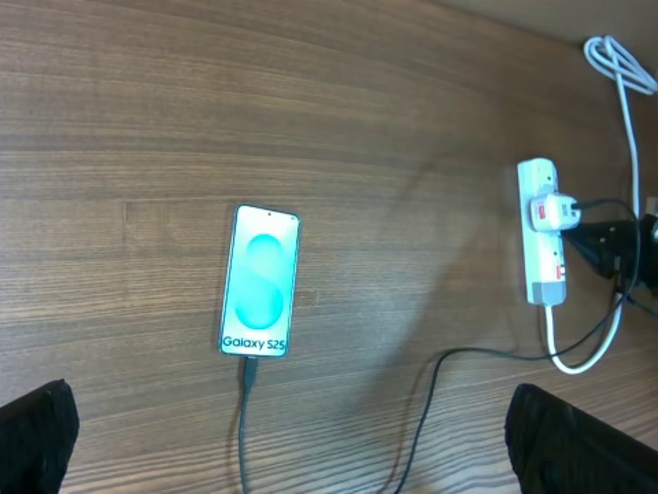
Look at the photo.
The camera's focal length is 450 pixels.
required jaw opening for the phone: 2.7 inches
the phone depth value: 17.5 inches
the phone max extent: 5.7 inches
